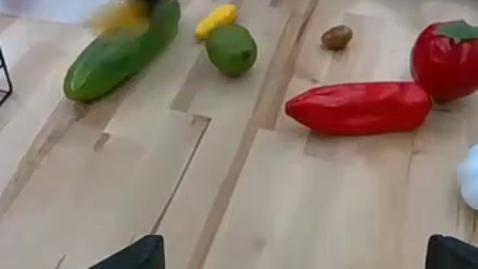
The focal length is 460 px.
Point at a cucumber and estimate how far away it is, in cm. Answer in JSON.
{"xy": [124, 50], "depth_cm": 43.0}
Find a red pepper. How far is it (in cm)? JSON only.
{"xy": [363, 107], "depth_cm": 38.8}
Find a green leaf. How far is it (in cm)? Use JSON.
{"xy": [455, 29], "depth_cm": 39.6}
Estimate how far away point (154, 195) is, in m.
0.367
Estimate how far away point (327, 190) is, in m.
0.370
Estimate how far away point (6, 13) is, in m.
0.520
